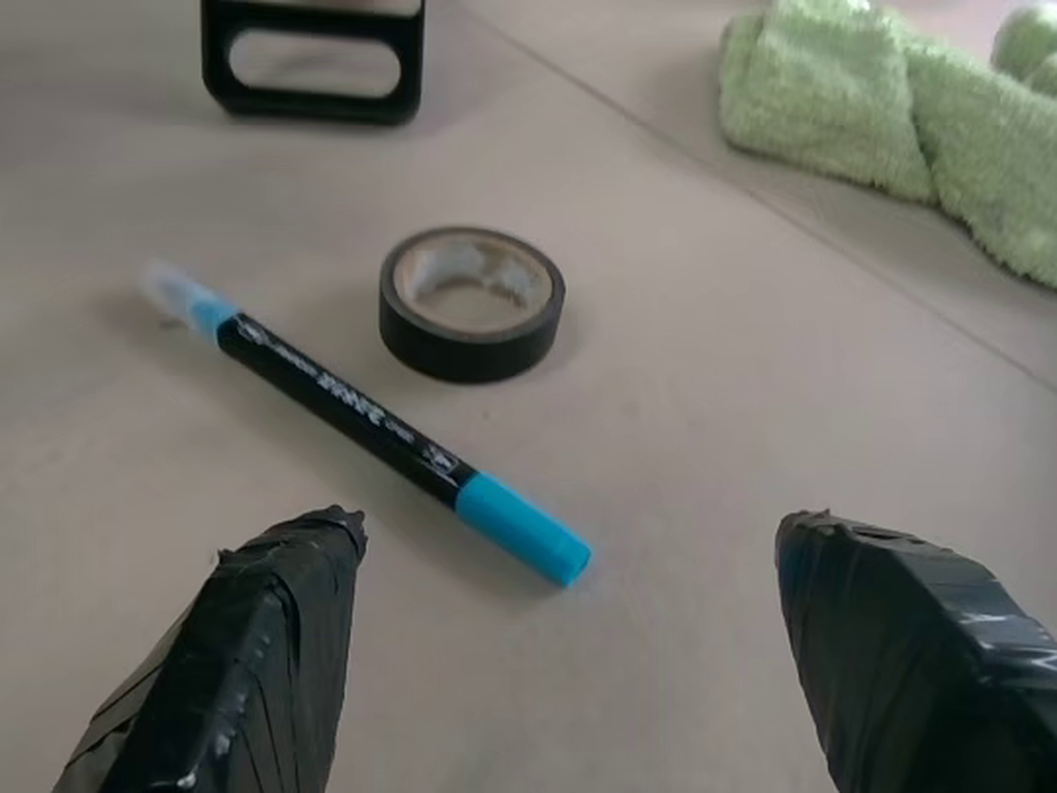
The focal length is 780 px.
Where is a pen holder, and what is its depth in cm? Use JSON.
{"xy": [245, 98], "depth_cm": 26.8}
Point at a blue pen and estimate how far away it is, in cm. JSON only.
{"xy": [502, 513], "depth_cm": 17.3}
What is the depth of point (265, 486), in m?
0.18
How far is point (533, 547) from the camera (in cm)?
17.0
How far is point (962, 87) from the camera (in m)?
0.28
